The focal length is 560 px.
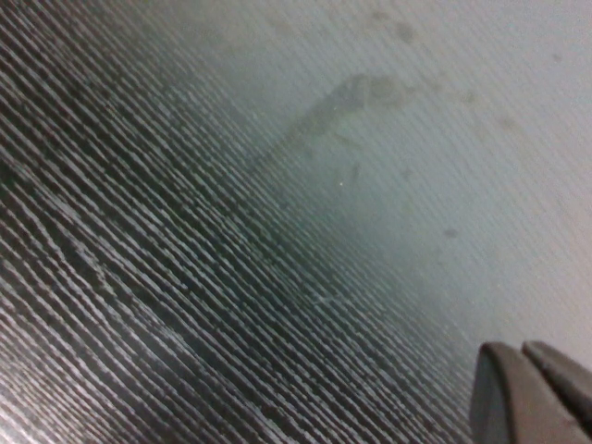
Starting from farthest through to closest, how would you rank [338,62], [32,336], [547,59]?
1. [547,59]
2. [338,62]
3. [32,336]

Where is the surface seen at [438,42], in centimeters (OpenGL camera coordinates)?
(7.7, 10.2, -29.9)

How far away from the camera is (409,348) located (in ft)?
0.95

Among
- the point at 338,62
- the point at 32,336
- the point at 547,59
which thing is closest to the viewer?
the point at 32,336

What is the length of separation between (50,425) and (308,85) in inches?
7.57

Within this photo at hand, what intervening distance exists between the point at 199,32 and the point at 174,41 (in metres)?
0.01

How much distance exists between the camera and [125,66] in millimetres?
249

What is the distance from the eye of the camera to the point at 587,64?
0.33m

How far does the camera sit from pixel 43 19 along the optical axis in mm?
239

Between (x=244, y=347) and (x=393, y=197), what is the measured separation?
0.351 ft

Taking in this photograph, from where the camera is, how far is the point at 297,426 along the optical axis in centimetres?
27.0

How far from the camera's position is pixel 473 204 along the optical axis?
305mm

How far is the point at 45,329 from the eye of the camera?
23.7 centimetres

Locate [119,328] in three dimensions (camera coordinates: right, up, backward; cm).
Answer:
(-7.6, -4.1, -24.6)

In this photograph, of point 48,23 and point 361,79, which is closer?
point 48,23

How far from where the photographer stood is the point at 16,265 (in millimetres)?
235

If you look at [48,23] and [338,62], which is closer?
[48,23]

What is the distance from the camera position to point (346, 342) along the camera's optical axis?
0.28m

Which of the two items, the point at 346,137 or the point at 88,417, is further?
the point at 346,137

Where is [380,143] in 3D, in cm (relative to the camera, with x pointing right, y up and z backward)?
(4.4, 4.6, -28.8)

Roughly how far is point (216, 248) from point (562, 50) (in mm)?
230

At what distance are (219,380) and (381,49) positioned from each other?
18.3 centimetres

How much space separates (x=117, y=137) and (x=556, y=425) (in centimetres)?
21.3
